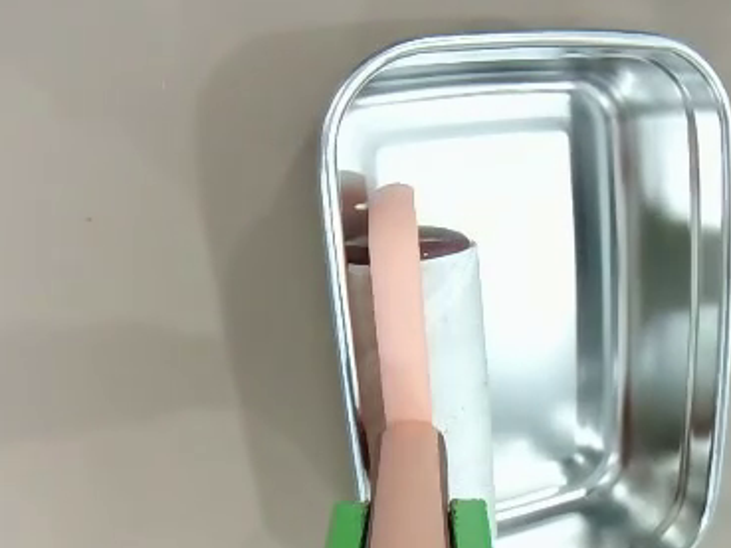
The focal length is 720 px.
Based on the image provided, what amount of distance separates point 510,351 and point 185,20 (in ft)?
0.52

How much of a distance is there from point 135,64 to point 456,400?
139 mm

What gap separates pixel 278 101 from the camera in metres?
0.22

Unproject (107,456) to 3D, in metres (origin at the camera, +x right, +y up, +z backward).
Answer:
(-0.088, -0.060, -0.228)

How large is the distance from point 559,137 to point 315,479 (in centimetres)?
14.9

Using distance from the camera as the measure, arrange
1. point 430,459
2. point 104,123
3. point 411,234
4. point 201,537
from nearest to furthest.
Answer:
point 430,459, point 411,234, point 104,123, point 201,537

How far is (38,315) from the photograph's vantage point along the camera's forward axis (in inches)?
8.43

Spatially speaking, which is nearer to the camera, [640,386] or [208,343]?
[208,343]

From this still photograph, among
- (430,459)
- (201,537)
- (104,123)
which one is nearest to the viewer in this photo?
(430,459)

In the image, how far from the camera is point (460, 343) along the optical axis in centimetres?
19.6

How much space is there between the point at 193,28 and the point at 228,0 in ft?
0.05

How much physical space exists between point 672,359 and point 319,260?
129 millimetres

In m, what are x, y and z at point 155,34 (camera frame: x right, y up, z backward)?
(-0.064, 0.075, -0.208)

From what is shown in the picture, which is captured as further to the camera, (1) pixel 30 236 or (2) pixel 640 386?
(2) pixel 640 386

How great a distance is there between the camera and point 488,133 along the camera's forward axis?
0.782 ft

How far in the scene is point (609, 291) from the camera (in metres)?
0.26

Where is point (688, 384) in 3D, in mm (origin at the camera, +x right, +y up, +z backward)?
(113, -37, -233)

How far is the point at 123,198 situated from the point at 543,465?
0.18 metres

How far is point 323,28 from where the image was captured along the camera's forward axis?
0.723 ft

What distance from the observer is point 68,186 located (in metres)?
0.21

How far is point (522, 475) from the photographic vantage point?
0.27m

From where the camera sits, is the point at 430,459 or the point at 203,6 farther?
the point at 203,6

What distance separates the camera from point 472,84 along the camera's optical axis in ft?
0.75
